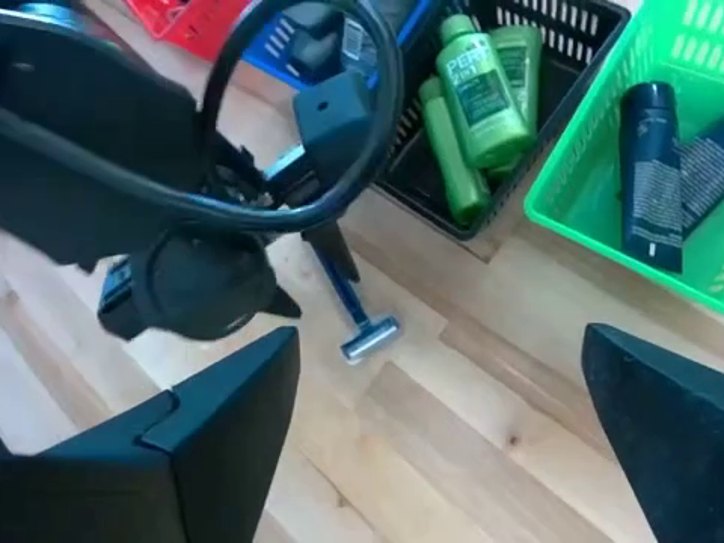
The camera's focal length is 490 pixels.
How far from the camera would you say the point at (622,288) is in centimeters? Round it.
Approximately 27 cm.
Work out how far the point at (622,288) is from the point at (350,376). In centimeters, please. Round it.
About 18 cm, straight-line.
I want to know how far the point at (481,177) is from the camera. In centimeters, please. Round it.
The point at (481,177) sits about 29 cm away.
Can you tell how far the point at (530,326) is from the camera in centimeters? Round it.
The camera is 29 cm from the point at (530,326).
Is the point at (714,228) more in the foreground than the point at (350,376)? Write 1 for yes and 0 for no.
1
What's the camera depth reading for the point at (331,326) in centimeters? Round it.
I'd estimate 35 cm.
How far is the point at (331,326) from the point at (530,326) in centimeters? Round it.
The distance is about 14 cm.
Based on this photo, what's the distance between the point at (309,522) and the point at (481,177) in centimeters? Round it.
Roughly 25 cm in a straight line.
